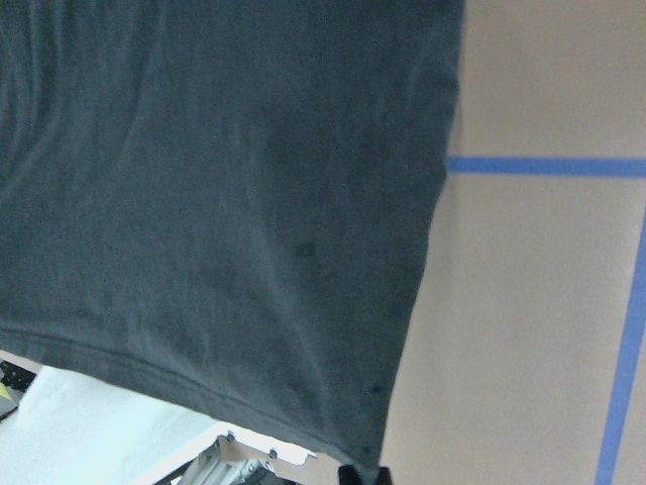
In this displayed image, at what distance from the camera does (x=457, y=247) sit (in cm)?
27.2

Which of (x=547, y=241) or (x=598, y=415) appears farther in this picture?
(x=598, y=415)

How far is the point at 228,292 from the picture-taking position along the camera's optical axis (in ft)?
0.97

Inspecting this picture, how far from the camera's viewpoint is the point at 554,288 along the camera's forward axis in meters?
0.27

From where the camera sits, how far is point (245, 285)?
0.29 m

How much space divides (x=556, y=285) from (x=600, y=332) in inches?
1.42

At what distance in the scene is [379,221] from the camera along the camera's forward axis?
0.26 metres

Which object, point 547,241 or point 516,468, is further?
point 516,468

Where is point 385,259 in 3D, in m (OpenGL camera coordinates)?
(0.034, -0.010, -0.263)

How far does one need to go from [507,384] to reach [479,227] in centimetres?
10.9

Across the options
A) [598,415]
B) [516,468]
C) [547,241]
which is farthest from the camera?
[516,468]

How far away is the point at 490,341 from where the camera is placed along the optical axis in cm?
29.3

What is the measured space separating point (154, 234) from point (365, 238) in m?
0.15

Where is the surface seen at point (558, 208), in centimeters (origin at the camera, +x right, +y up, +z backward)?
(12.5, 1.7, -24.9)

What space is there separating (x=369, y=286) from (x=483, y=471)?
18.0 centimetres

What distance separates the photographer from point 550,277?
0.26 meters

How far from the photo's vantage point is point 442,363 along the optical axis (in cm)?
31.2

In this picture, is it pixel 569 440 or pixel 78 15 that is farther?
pixel 78 15

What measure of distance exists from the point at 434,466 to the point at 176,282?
23.6 cm

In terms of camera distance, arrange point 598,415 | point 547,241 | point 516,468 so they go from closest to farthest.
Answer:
1. point 547,241
2. point 598,415
3. point 516,468

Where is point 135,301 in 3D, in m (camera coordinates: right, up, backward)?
(-0.133, -0.043, -0.330)

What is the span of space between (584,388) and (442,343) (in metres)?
0.09

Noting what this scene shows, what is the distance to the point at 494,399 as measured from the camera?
0.31 m
